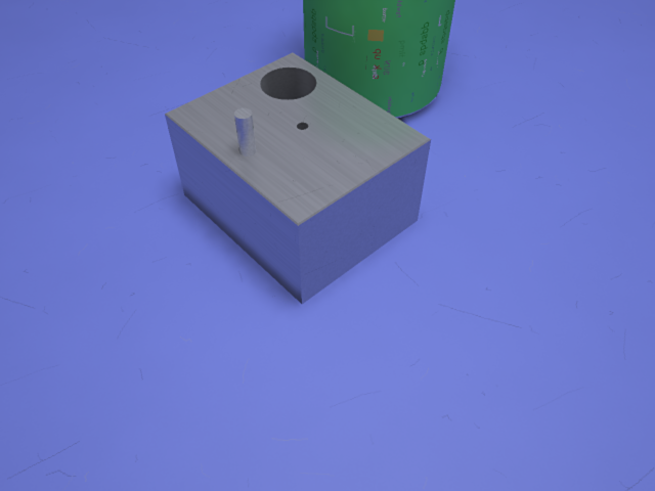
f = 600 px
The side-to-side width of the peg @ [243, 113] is 0.6 centimetres.
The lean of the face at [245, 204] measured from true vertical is 0 deg.
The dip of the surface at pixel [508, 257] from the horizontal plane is 0 deg.
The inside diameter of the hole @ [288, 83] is 2.4 centimetres.
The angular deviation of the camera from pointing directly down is 41 deg.
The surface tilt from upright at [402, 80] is 0 deg.
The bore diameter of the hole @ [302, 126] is 0.5 centimetres.
